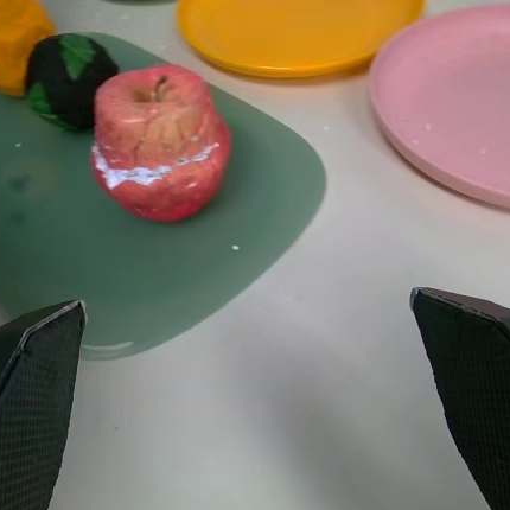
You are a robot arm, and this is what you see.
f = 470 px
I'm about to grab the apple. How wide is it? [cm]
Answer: 6.9
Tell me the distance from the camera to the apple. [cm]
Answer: 22.6
